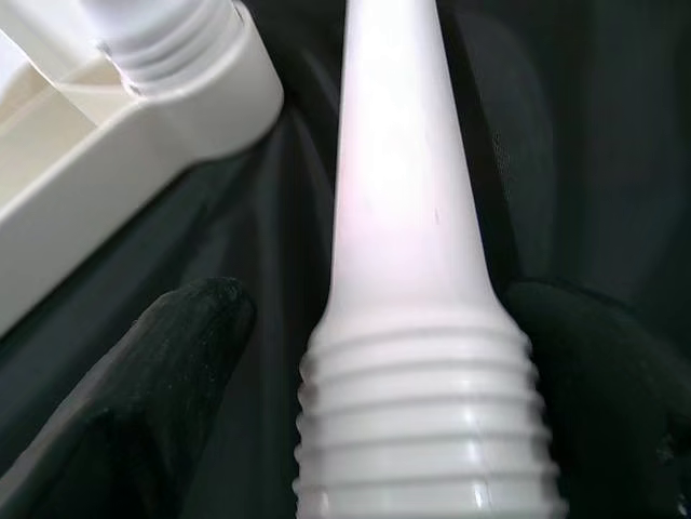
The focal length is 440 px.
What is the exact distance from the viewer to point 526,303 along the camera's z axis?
87mm

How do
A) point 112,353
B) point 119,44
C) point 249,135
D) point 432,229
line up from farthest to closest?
1. point 249,135
2. point 119,44
3. point 432,229
4. point 112,353

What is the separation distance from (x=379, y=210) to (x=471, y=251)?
20mm

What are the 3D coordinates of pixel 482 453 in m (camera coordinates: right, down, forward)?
(0.020, 0.029, 0.064)

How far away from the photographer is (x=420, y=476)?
62mm

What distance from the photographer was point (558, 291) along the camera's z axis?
0.266 feet

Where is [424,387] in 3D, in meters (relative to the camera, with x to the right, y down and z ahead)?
(0.011, 0.020, 0.065)

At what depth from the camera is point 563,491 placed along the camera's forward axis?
6.9cm

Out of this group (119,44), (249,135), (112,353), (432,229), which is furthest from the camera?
(249,135)

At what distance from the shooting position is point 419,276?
77 mm

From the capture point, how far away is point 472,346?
0.066m

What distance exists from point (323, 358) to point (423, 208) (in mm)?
36

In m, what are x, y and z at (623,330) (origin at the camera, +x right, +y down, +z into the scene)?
(0.042, 0.012, 0.066)

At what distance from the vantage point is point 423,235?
0.084 metres

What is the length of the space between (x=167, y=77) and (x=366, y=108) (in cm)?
6.9

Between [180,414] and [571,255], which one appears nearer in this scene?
[180,414]

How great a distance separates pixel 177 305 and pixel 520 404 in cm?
5.8

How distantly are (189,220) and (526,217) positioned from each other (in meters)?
0.111

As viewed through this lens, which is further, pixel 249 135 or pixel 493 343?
pixel 249 135

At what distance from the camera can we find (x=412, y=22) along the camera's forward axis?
12.6cm

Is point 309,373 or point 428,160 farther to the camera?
point 428,160

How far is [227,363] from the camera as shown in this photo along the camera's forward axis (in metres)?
0.084

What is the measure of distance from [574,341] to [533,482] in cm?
2.4
